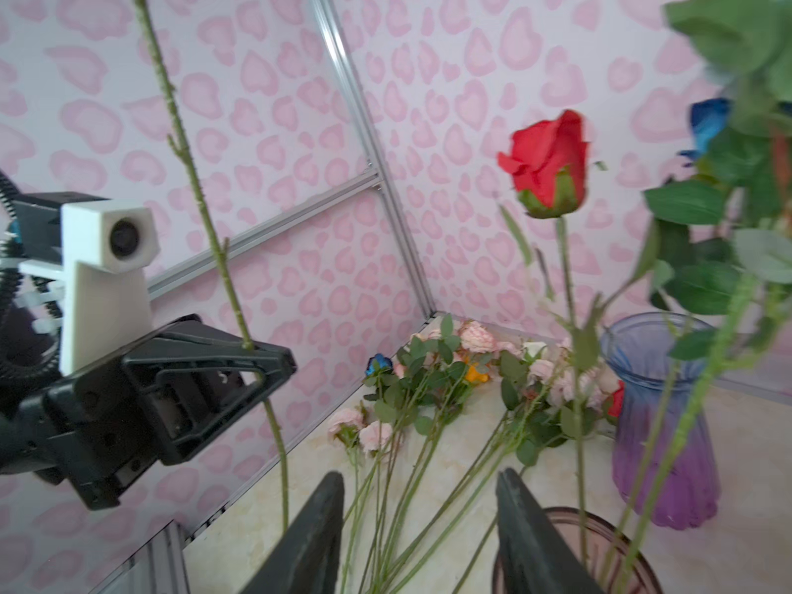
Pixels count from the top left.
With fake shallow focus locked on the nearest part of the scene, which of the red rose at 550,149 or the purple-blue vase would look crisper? the red rose
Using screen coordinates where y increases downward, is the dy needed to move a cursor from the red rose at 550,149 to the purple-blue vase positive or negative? positive
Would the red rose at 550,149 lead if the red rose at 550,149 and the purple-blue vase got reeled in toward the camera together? yes
